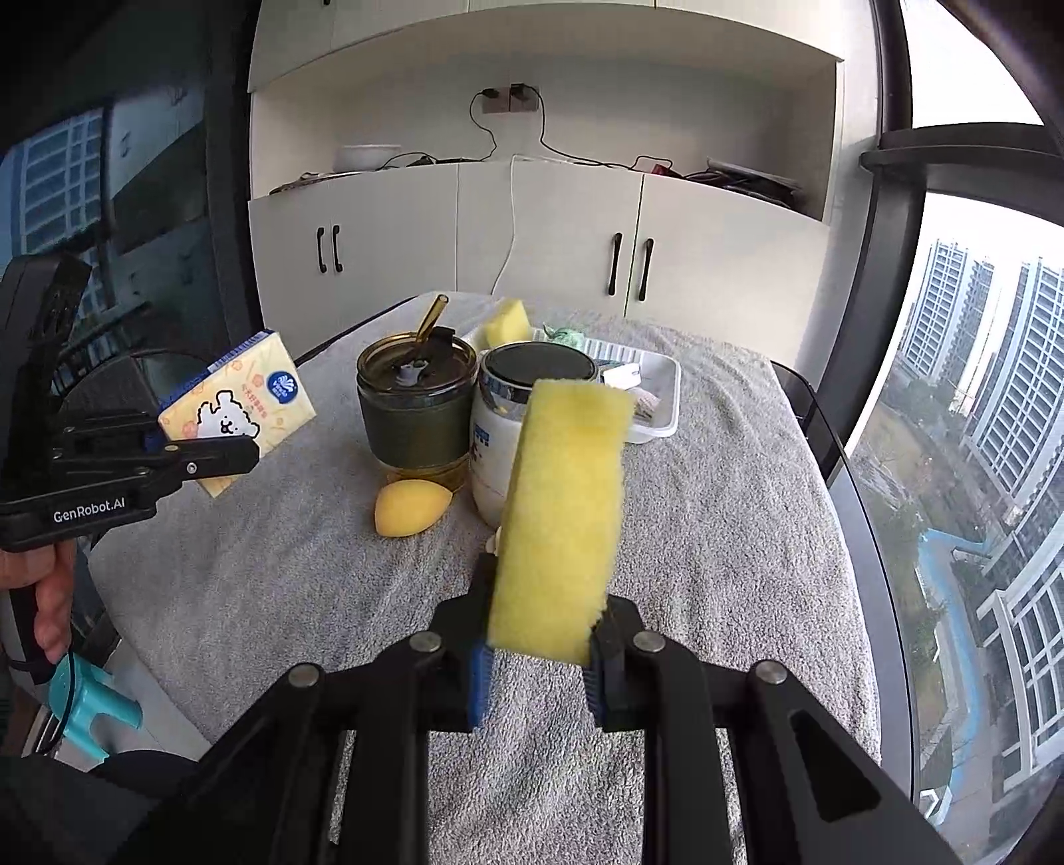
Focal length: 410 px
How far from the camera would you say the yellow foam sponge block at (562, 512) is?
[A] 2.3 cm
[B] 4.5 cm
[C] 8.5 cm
[C] 8.5 cm
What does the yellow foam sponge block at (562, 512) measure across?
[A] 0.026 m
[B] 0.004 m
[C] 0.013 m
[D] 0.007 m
[A] 0.026 m
